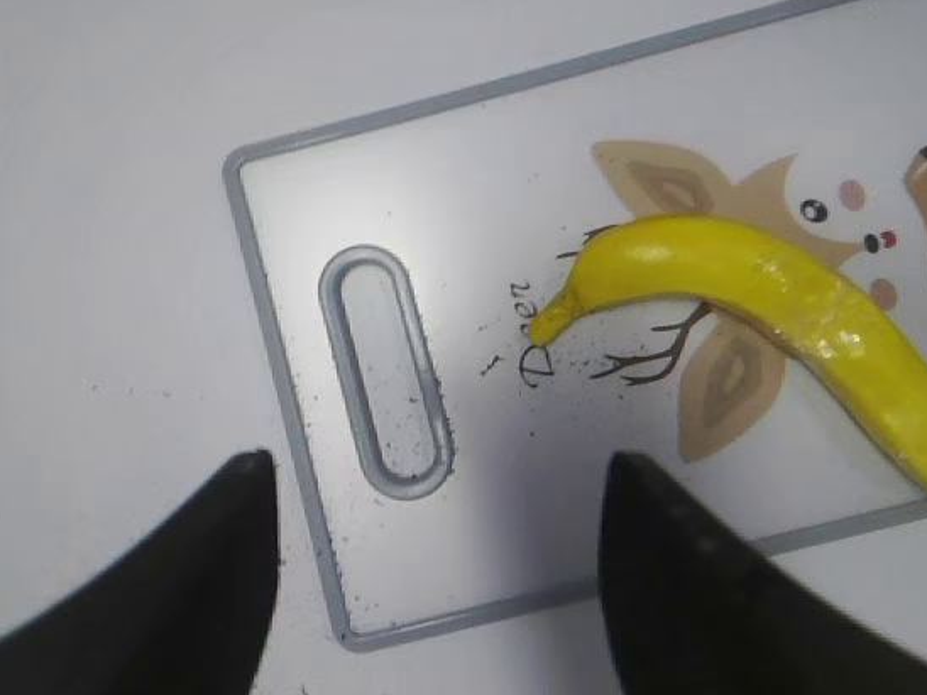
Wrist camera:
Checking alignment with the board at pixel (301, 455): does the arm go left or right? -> Pretty sure it's left.
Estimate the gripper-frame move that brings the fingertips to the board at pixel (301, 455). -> Shift 0.056 m to the left, 0.119 m down and 0.212 m forward.
